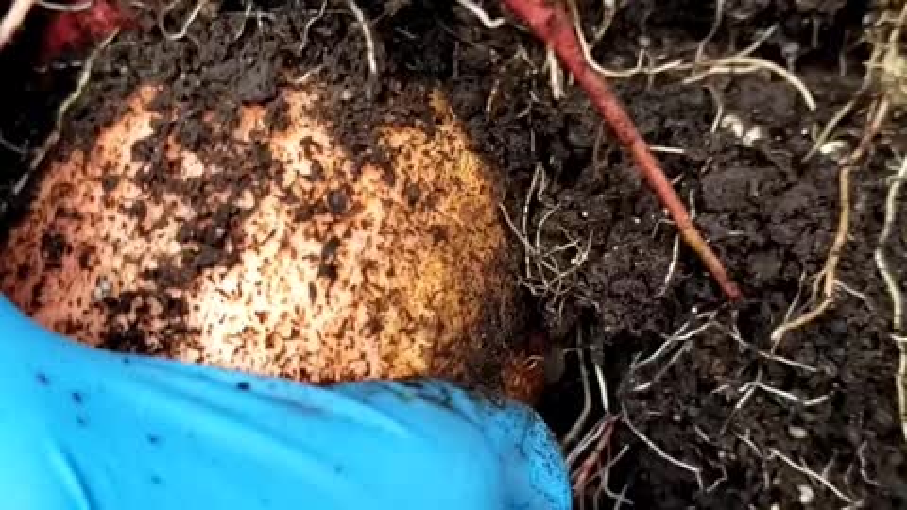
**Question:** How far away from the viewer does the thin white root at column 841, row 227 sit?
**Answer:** 0.345 meters

